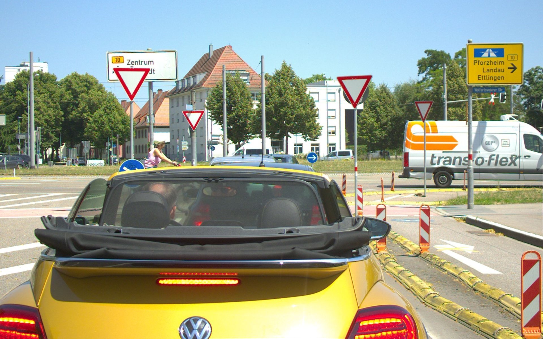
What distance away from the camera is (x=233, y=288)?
3.40 m

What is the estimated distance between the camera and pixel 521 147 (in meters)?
37.4

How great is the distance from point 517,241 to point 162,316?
47.8 ft

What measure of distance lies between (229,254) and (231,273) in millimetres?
107

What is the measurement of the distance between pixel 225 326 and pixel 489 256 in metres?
11.8

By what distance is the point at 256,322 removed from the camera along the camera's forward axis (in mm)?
3393

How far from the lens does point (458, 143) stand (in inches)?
1489

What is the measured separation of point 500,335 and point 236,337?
5.07 metres

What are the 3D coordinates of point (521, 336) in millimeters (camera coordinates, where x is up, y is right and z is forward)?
(-1353, 2013, 7734)

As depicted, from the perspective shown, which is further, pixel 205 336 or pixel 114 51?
pixel 114 51

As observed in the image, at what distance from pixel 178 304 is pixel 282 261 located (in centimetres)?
46

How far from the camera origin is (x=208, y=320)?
3.38m

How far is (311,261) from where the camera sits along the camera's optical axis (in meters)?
3.63

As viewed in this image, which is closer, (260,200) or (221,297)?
(221,297)

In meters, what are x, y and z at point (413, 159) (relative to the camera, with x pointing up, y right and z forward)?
(0.25, 5.66, 38.05)

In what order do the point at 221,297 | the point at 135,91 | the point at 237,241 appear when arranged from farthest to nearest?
the point at 135,91, the point at 237,241, the point at 221,297

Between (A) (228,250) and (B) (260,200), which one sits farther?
(B) (260,200)

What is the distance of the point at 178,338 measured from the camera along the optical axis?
331 centimetres

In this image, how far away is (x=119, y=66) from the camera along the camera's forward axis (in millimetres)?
25285

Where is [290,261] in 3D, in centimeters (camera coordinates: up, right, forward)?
(-36, 8, 366)

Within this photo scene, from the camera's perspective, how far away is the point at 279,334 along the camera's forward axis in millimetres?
3389

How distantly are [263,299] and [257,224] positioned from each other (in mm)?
1189

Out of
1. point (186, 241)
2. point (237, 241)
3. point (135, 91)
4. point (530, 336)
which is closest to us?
point (237, 241)
